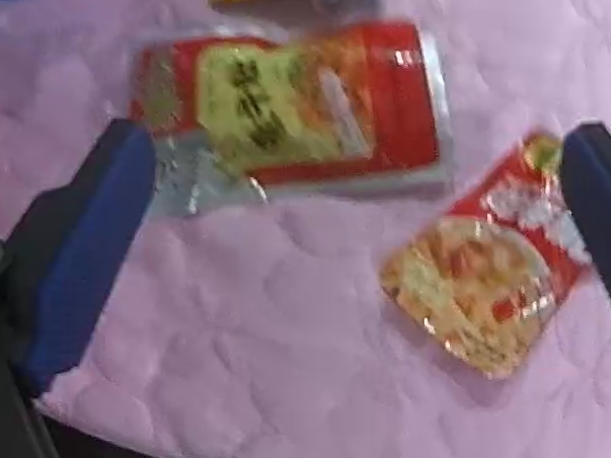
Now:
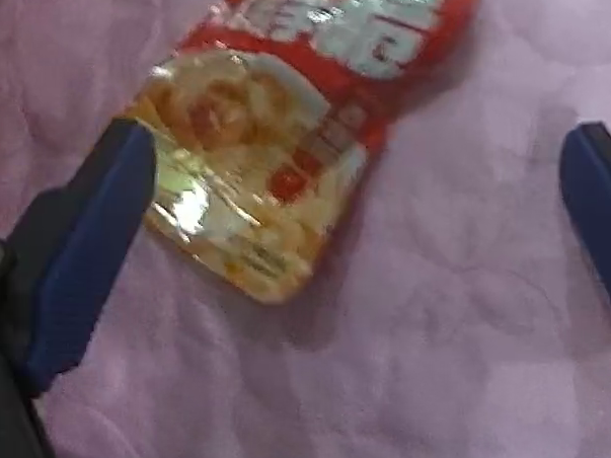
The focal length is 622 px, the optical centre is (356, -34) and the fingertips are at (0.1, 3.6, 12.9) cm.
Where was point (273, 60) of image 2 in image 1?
[517, 236]
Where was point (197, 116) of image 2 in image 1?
[453, 257]
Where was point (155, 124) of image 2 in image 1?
[426, 256]
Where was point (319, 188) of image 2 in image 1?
[524, 316]
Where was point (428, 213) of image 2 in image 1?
[581, 341]
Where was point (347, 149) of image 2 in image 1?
[544, 296]
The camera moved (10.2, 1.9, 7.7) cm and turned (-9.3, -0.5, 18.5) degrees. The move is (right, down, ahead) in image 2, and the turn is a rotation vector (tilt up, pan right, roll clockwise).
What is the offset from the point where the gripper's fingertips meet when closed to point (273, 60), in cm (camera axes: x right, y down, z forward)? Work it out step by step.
Same point in image 1: (517, 236)
Lens distortion: too large to triangulate
Estimated depth ≈ 13.2 cm
Right of the camera = (x − centre x) × depth / focal length = (273 − 356) × 13.2 / 622 = -1.8 cm
Down from the camera = (y − centre y) × depth / focal length = (60 − (-34)) × 13.2 / 622 = 2.0 cm
From the fingertips = (right, down, depth) − fingertips = (-1.8, 2.0, 13.2) − (0.1, 3.6, 12.9) = (-1.9, -1.6, 0.3) cm
Would the fingertips close on that exact spot? maybe
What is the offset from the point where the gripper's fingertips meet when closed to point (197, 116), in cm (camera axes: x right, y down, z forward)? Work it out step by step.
Same point in image 1: (453, 257)
Lens distortion: too large to triangulate
Estimated depth ≈ 13.3 cm
Right of the camera ≈ -3.6 cm
Down from the camera ≈ 3.3 cm
From the fingertips = (right, down, depth) − fingertips = (-3.6, 3.3, 13.3) − (0.1, 3.6, 12.9) = (-3.7, -0.3, 0.4) cm
Would the fingertips close on that exact spot? maybe
